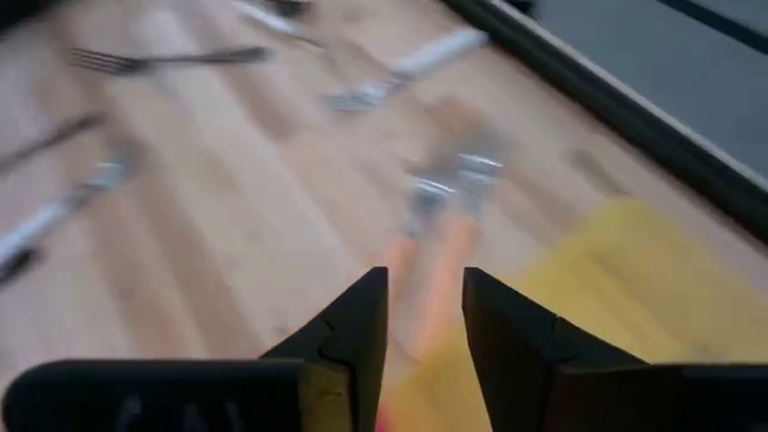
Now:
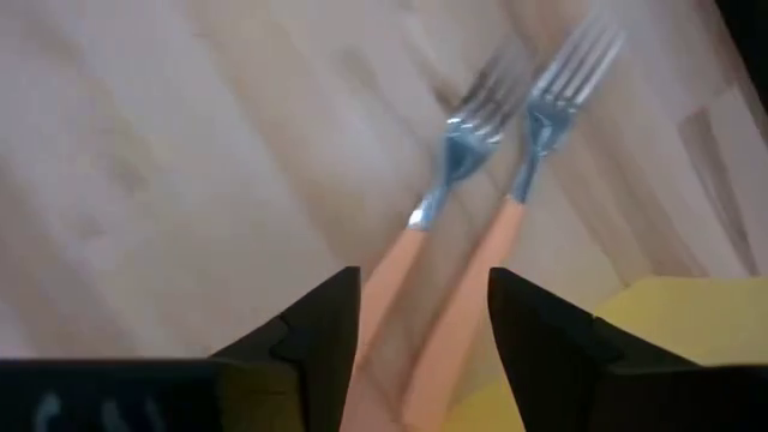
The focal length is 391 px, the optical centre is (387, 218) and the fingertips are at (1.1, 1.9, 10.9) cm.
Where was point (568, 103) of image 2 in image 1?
[491, 163]
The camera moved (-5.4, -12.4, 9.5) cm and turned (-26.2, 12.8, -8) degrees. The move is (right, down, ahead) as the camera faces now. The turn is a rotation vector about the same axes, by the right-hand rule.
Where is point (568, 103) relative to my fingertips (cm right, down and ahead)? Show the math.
Same point in image 1: (491, 163)
Lens distortion: small
With the camera's turn undone = (491, 163) rotated by (26.2, -12.8, 8) degrees = (432, -29)
Disparity in x = 432 - 568 = -136 px
Pixels from centre = 432 - 387 = 45 px
Depth = (focal length · move right - pixels from centre · move ahead) / disparity = (391 · (-5.4) - 45 · 9.5) / (-136) = (-2111.4 - 427.5) / (-136) = -2538.9 / (-136) = 18.7 cm
Right of the camera = (x - centre x) · depth / focal length = (568 - 387) · 18.7 / 391 = 8.7 cm
Down from the camera = (y - centre y) · depth / focal length = (103 - 218) · 18.7 / 391 = -5.5 cm
From the fingertips = (right, down, depth) - fingertips = (8.7, -5.5, 18.7) - (1.1, 1.9, 10.9) = (7.6, -7.4, 7.8) cm
Between the fingers? no
